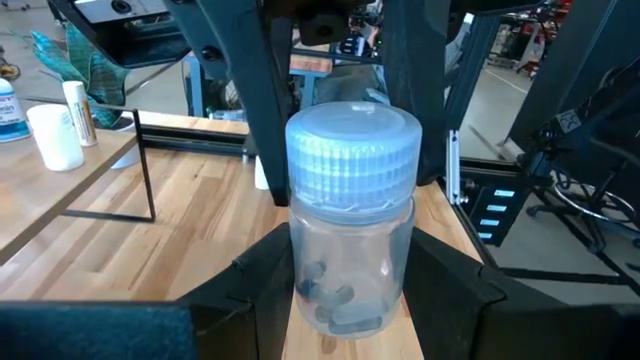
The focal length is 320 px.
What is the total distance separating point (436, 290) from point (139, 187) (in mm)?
603

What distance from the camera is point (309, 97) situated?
65.57 inches

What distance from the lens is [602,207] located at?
211.9 centimetres

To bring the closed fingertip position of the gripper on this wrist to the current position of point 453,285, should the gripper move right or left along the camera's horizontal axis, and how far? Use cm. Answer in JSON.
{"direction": "right", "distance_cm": 1.8}

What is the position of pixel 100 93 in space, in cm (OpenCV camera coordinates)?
(-37.2, -15.0, 53.8)

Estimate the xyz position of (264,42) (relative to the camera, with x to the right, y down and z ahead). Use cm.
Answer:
(-1.5, -3.6, 8.4)

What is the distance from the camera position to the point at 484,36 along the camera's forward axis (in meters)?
0.580

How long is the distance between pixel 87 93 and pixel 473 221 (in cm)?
82.9

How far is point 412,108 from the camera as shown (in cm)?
9.1

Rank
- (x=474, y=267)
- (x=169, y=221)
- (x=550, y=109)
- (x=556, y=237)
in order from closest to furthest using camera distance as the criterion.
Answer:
(x=474, y=267) → (x=169, y=221) → (x=556, y=237) → (x=550, y=109)

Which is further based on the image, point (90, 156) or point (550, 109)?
point (550, 109)

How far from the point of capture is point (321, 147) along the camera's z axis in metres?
0.075

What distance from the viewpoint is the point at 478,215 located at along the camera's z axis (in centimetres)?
76.8

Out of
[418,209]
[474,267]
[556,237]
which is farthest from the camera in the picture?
[556,237]

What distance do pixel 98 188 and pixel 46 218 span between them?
0.306 m

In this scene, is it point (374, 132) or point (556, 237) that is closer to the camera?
point (374, 132)

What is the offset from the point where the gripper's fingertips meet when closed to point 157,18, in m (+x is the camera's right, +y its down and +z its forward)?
(-0.071, -0.080, 0.010)

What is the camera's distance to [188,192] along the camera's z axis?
57.4 centimetres

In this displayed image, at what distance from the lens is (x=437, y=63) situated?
86 mm

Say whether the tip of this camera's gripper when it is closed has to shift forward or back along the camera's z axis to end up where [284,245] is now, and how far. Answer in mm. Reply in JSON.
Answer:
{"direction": "back", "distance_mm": 24}

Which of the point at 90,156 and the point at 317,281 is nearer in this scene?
the point at 317,281

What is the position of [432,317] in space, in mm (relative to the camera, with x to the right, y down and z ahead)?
(27, 33, 79)

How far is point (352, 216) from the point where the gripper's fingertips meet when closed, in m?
0.032

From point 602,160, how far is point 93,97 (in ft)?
8.825

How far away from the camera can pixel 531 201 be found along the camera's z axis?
2.359m

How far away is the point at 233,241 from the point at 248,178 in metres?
0.178

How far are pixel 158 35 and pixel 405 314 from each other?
40.2 cm
